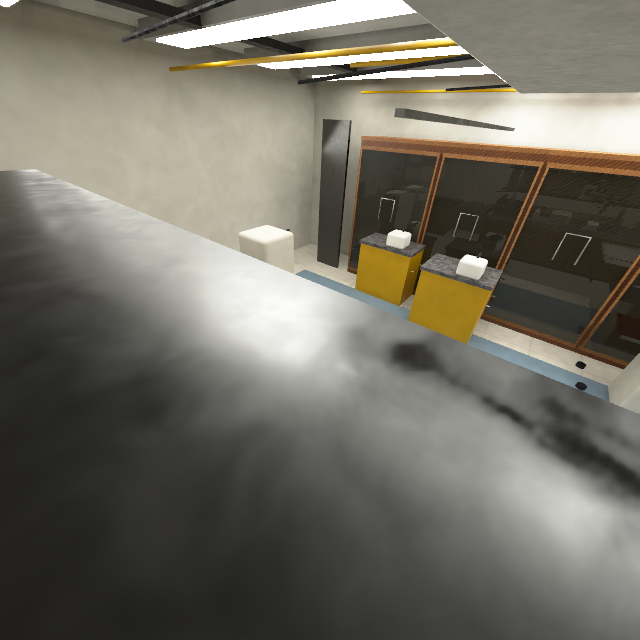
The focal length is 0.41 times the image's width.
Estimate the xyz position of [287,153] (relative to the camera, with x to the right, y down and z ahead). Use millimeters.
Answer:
(-641, -3283, 5532)

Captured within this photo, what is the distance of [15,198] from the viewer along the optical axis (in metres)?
0.495

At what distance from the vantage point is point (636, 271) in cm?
329.8

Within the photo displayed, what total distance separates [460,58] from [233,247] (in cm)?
453.0

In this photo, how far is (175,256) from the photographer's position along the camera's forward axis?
321 millimetres

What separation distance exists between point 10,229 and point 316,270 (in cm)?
561.9

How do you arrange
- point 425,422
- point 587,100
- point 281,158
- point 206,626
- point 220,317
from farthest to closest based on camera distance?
1. point 281,158
2. point 587,100
3. point 220,317
4. point 425,422
5. point 206,626

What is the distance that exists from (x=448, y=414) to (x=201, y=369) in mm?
151

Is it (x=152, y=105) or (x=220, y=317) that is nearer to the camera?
(x=220, y=317)

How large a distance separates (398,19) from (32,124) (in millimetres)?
3717

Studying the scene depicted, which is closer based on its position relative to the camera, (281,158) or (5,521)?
(5,521)

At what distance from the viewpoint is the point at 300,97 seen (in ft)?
17.297

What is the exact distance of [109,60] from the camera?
10.190 feet

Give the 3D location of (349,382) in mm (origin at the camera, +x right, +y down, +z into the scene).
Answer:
(18, 39, 175)

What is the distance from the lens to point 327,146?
4.990m

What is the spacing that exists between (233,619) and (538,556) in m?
0.112

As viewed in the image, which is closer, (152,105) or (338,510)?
(338,510)

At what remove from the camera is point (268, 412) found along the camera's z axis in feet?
0.506

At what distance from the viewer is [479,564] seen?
10.4 cm

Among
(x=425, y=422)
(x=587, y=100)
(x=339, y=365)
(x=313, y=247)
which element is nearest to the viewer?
(x=425, y=422)

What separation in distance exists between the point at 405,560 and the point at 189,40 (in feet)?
13.888

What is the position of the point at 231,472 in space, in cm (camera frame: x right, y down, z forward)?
(-4.0, 6.9, 12.7)

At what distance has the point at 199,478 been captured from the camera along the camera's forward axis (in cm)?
12.4
